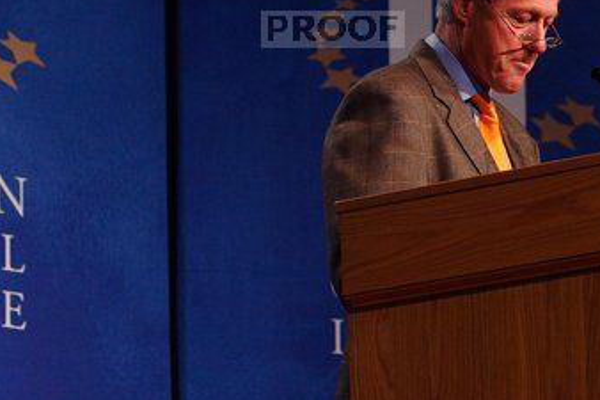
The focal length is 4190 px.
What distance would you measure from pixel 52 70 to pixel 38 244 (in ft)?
1.33

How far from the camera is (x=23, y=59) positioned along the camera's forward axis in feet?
28.5

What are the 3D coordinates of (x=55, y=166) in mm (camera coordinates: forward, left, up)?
(8660, 505, 70)

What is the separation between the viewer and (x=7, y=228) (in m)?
8.48

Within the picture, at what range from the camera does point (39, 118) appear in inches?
341

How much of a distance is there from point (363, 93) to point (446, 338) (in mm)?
1250

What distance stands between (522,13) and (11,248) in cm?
195

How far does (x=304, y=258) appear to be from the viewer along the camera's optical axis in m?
8.95

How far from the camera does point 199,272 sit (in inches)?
349

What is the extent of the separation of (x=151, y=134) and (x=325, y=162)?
2.66m

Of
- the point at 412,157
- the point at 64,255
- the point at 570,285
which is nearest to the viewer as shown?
the point at 570,285

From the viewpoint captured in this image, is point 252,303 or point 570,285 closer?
point 570,285

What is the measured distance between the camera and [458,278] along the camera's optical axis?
5.12 meters

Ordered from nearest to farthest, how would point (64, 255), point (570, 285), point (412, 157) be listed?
point (570, 285) → point (412, 157) → point (64, 255)

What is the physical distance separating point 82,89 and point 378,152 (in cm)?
270

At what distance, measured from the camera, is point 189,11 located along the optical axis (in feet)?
29.7

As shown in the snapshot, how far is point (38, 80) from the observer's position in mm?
8699

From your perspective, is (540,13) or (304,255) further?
(304,255)

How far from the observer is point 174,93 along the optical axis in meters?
9.02

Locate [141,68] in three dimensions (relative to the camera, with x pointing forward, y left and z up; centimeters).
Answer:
(892, 34, 28)

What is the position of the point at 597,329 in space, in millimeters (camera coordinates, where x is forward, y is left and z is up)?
(4799, -341, -149)

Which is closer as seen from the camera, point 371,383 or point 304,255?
point 371,383

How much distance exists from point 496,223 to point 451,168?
3.84 feet
